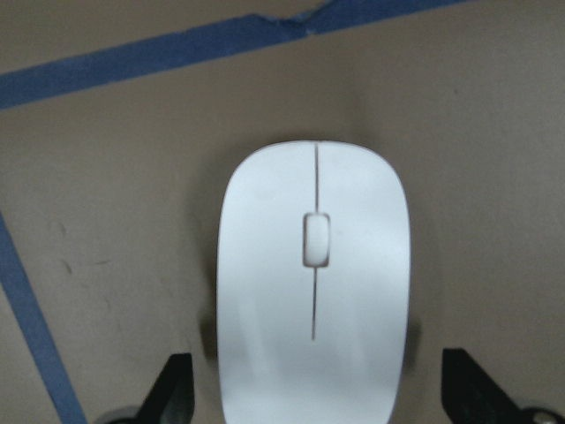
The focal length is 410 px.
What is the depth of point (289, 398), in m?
0.129
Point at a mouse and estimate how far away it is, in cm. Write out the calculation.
Location: (314, 234)
Edge pixels: (217, 282), (409, 282)
Size in pixels = 409 - 217 = 192 px
Real size ≈ 5.7 cm
Distance = focal length * real size / size in pixels = 410 * 5.7 / 192 = 12.2 cm
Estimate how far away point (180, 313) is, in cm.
14.7
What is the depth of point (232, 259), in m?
0.119
